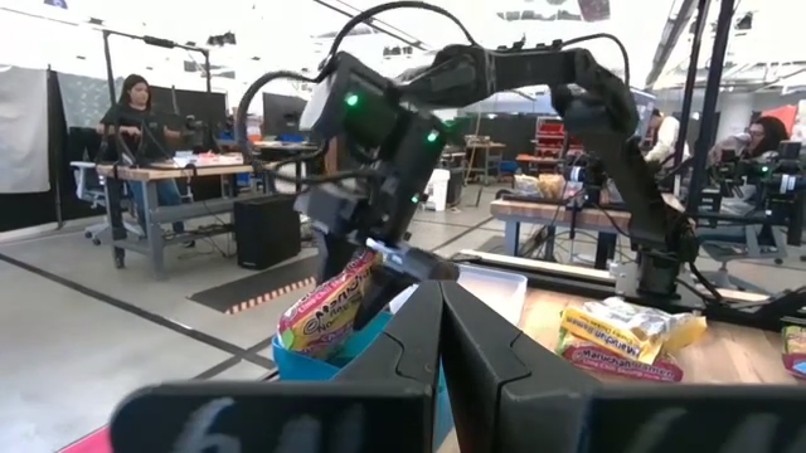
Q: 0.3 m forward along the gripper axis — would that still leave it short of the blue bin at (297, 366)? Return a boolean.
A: false
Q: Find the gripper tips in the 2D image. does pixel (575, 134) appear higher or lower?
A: higher
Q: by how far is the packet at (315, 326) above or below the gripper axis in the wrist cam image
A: 0.155 m down
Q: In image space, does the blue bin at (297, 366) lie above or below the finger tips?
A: below
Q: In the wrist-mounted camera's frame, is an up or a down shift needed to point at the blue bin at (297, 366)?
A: down
